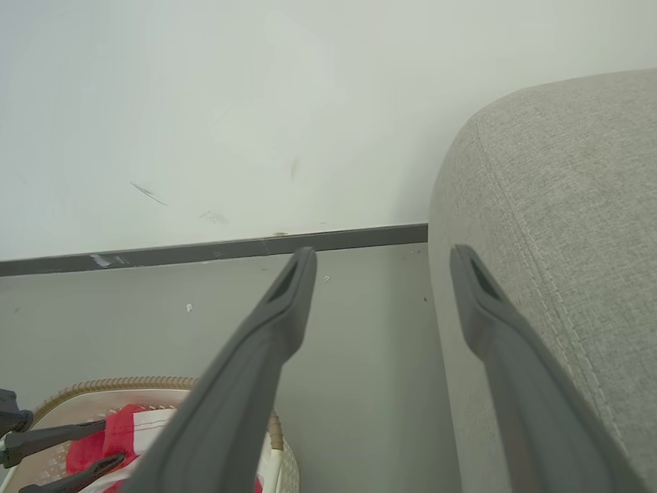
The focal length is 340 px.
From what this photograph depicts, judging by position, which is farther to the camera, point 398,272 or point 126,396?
point 398,272

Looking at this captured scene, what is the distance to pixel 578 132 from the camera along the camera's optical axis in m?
0.208

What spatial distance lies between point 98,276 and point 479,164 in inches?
29.11

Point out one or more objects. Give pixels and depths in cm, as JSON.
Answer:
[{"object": "wall", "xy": [201, 103], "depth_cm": 46.7}, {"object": "dark skirting strip", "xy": [201, 252], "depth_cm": 67.4}]

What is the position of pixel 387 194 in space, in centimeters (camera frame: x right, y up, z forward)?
(9.6, 8.4, 55.2)

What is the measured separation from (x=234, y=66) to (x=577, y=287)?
431mm

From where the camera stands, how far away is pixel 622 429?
108 millimetres

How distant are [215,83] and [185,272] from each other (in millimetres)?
367

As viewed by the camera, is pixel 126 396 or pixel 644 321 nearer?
pixel 644 321

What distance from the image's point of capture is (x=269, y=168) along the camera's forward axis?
532 mm

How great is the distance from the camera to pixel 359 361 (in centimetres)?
50.3

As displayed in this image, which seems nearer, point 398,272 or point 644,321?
point 644,321

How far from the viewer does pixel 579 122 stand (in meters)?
0.217

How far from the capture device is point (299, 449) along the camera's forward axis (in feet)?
1.418

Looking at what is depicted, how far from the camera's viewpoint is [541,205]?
186 millimetres

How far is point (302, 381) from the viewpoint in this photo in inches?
19.49

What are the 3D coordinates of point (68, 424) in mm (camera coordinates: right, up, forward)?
(-285, -195, 379)

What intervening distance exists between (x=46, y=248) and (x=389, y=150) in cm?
67.6
